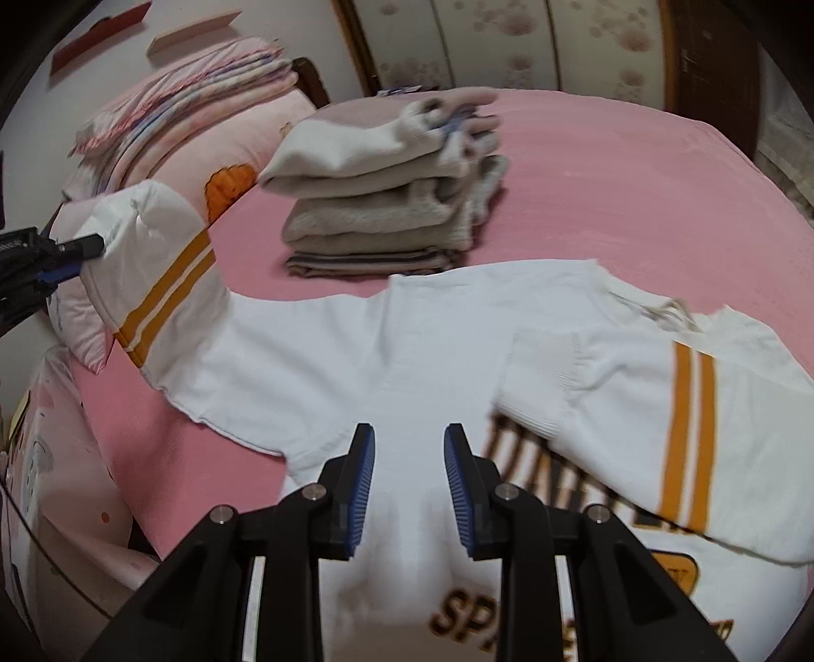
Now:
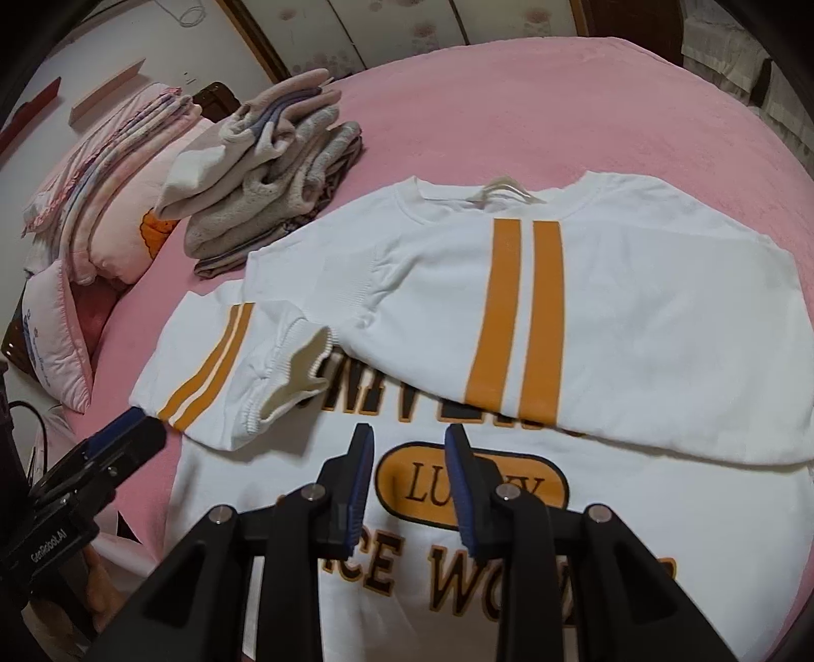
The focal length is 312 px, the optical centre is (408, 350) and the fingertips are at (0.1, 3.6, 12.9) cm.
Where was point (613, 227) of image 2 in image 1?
[744, 372]
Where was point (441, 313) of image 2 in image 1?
[638, 429]
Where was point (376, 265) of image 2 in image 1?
[578, 357]
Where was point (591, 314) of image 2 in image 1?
[729, 450]
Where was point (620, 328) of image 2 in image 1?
[742, 463]
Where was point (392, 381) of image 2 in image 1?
[596, 485]
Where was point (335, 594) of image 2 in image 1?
out of view
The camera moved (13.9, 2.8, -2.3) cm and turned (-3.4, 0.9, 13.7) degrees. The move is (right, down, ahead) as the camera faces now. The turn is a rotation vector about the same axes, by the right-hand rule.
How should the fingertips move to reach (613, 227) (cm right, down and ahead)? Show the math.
In image 1: (744, 372)
Lens distortion: too large to triangulate
Estimated depth ≈ 17.5 cm
Right of the camera ≈ 14.6 cm
Down from the camera ≈ -8.8 cm
Offset = (right, down, depth) − fingertips = (14.6, -8.8, 17.5) − (0.1, 3.6, 12.9) = (14.5, -12.4, 4.6) cm
Between the fingers? no
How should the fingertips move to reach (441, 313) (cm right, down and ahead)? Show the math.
In image 1: (638, 429)
Lens distortion: too large to triangulate
Estimated depth ≈ 19.1 cm
Right of the camera = (x − centre x) × depth ÷ focal length = (441 − 408) × 19.1 ÷ 312 = 2.0 cm
Down from the camera = (y − centre y) × depth ÷ focal length = (313 − 350) × 19.1 ÷ 312 = -2.3 cm
Offset = (right, down, depth) − fingertips = (2.0, -2.3, 19.1) − (0.1, 3.6, 12.9) = (1.9, -5.9, 6.2) cm
Between the fingers? no
